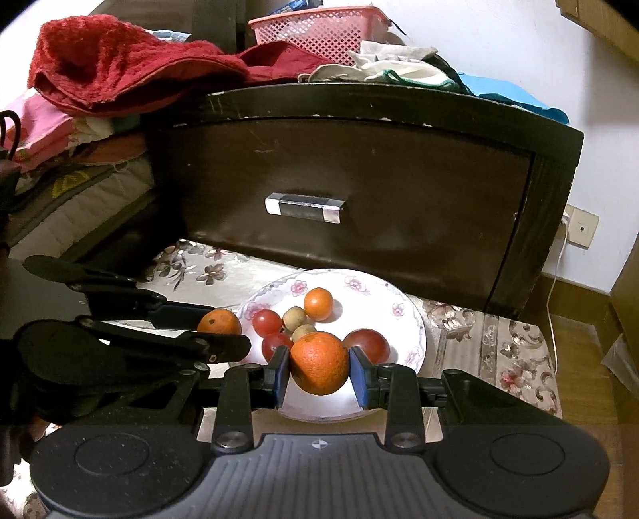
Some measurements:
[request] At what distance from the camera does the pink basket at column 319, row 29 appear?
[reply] Roughly 36.3 cm from the viewpoint.
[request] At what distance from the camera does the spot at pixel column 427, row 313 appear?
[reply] Roughly 30.2 cm from the viewpoint.
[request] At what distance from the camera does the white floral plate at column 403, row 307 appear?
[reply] Roughly 28.0 cm from the viewpoint.
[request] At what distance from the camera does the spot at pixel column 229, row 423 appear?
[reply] Roughly 6.2 cm from the viewpoint.
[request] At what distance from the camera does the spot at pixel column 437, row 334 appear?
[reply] Roughly 28.4 cm from the viewpoint.
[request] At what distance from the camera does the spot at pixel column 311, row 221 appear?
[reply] Roughly 33.5 cm from the viewpoint.
